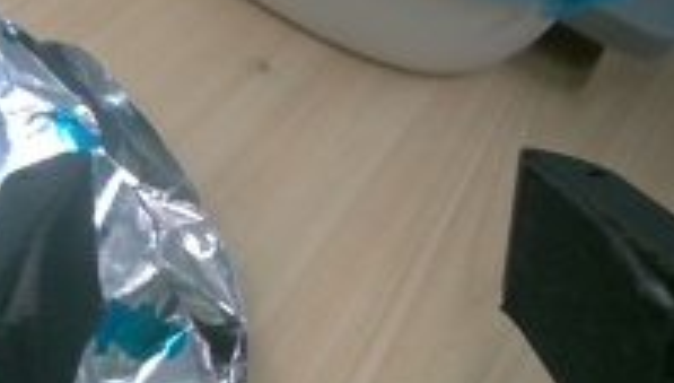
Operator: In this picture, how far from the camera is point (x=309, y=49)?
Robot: 21.4 centimetres
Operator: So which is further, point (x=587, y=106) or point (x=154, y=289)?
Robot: point (x=587, y=106)
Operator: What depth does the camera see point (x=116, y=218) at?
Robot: 14.6 centimetres
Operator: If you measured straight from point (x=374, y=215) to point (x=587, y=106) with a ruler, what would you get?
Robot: 9.1 centimetres
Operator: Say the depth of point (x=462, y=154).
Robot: 21.3 centimetres
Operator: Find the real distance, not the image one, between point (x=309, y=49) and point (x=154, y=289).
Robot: 9.8 centimetres
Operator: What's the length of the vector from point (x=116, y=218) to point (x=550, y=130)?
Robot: 14.0 centimetres
